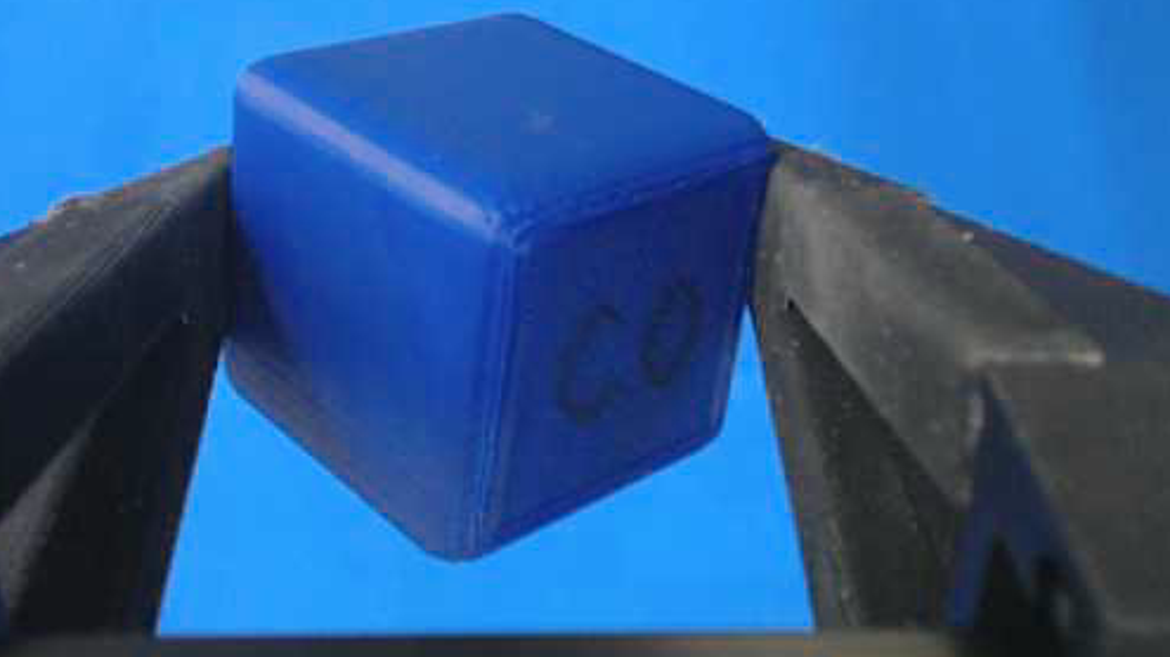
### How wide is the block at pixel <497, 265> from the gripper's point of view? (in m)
0.046 metres.

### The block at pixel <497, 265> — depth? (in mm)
122 millimetres.

